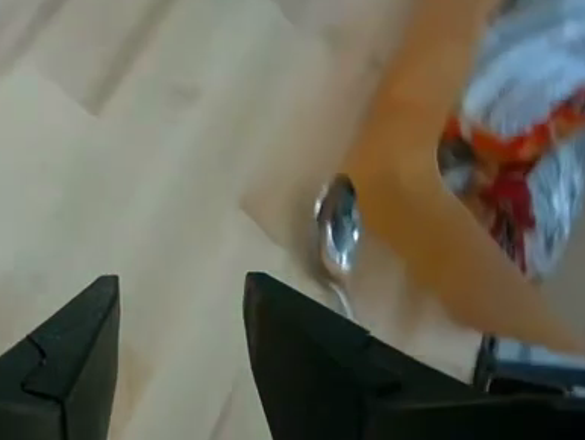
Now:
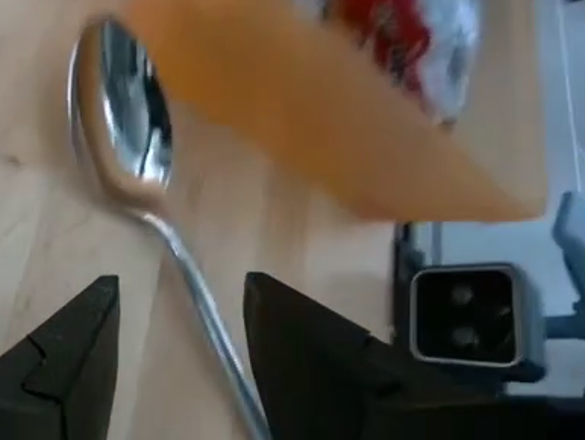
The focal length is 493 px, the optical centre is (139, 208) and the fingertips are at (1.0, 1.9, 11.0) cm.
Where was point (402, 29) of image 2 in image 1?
[516, 219]
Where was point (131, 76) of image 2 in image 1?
[347, 211]
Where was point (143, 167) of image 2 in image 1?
[341, 259]
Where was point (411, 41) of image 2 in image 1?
[521, 225]
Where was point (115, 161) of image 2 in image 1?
[327, 253]
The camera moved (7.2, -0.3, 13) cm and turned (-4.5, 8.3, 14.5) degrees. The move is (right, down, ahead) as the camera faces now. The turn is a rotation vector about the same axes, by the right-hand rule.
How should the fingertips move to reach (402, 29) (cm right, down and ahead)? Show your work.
Match in image 1: (516, 219)
Lens distortion: small
Corrected for the turn = (516, 219) rotated by (4.5, -8.3, -14.5) degrees = (404, 103)
Parallax in y = 103 − 29 = 74 px
Pixels from centre = 103 − 208 = -105 px
Depth = (focal length × move down − pixels from centre × move ahead) / parallax = (493 × (-0.3) − (-105) × 13) / 74 = (-147.9 − (-1365)) / 74 = 1217.1 / 74 = 16.4 cm
Right of the camera ≈ 8.9 cm
Down from the camera ≈ -6.0 cm
From the fingertips = (right, down, depth) − fingertips = (8.9, -6.0, 16.4) − (1.0, 1.9, 11.0) = (7.9, -7.9, 5.4) cm
Between the fingers? no
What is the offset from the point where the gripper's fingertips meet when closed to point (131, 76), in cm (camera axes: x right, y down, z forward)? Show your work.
Match in image 1: (347, 211)
Lens distortion: small
Corrected for the turn = (347, 211) rotated by (4.5, -8.3, -14.5) degrees = (259, 132)
Parallax in x = 259 − 131 = 128 px
Pixels from centre = 259 − 139 = 120 px
Depth = (focal length × move right − pixels from centre × move ahead) / parallax = (493 × 7.2 − 120 × 13) / 128 = (3549.6 − 1560) / 128 = 1989.6 / 128 = 15.5 cm
Right of the camera = (x − centre x) × depth / focal length = (131 − 139) × 15.5 / 493 = -0.3 cm
Down from the camera = (y − centre y) × depth / focal length = (76 − 208) × 15.5 / 493 = -4.2 cm
From the fingertips = (right, down, depth) − fingertips = (-0.3, -4.2, 15.5) − (1.0, 1.9, 11.0) = (-1.3, -6.1, 4.5) cm
Between the fingers? no
